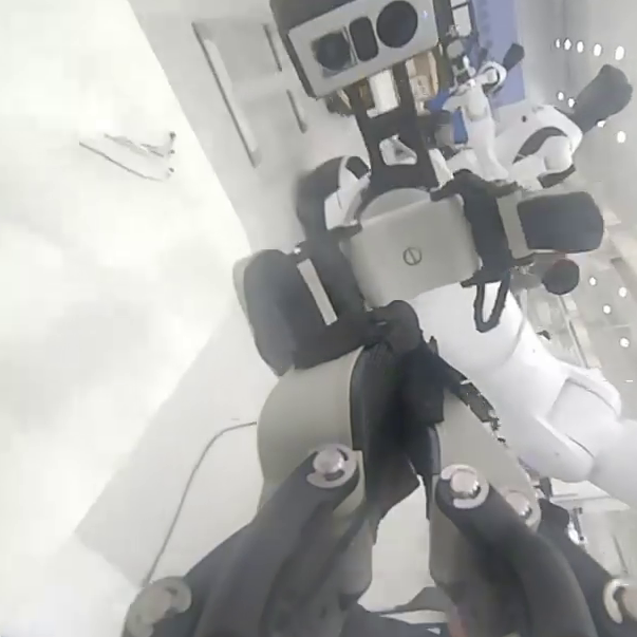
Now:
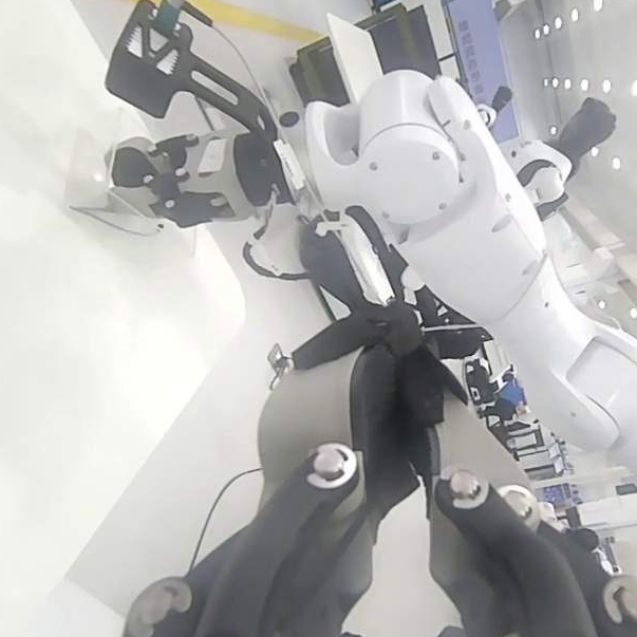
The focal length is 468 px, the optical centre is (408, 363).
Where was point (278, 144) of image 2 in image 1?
moved
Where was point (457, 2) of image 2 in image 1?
out of view
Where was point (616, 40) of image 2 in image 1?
[634, 4]
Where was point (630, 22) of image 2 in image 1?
out of view
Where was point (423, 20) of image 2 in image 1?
out of view
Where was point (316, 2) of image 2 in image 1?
out of view
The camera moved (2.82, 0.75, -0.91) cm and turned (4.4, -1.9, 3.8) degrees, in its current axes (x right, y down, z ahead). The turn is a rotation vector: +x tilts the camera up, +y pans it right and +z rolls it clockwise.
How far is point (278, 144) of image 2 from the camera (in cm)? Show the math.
In image 1: it moved, so can't triangulate
Depth ~ 34.2 cm
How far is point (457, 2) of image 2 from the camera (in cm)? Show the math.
In image 1: out of view, so can't triangulate
Depth ~ 585.1 cm
